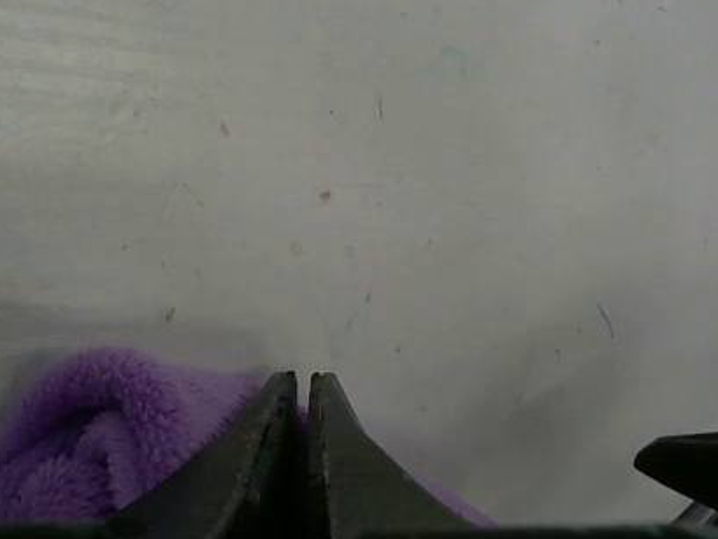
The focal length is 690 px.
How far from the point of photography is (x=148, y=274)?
0.134m

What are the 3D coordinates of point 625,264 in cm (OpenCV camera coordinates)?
(12.0, -0.2, 30.9)

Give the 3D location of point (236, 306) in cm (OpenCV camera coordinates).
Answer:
(-2.7, 0.8, 15.1)

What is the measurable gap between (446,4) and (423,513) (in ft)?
0.522

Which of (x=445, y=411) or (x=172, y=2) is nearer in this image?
(x=172, y=2)

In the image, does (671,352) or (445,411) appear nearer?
(445,411)

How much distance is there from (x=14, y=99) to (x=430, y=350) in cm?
13.4

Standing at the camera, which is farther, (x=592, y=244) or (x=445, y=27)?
(x=592, y=244)

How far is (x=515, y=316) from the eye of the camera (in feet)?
0.792

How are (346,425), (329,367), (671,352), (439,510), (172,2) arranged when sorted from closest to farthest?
(439,510) → (346,425) → (172,2) → (329,367) → (671,352)

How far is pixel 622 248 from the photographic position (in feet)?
1.003

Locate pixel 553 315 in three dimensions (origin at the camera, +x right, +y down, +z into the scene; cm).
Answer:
(7.4, 1.7, 26.3)

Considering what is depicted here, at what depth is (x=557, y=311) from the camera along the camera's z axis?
0.265m

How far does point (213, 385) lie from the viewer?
13.7 centimetres

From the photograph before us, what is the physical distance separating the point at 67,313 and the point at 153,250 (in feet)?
0.068

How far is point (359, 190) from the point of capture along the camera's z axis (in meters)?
0.177

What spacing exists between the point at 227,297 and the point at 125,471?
49mm

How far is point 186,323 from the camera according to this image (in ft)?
0.467

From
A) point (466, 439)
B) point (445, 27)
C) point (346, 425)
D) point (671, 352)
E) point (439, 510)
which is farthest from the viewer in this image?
point (671, 352)

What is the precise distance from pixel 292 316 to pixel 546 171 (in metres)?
0.127

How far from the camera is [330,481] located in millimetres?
87

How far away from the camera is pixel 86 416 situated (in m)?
0.117

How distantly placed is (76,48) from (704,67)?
34.3cm
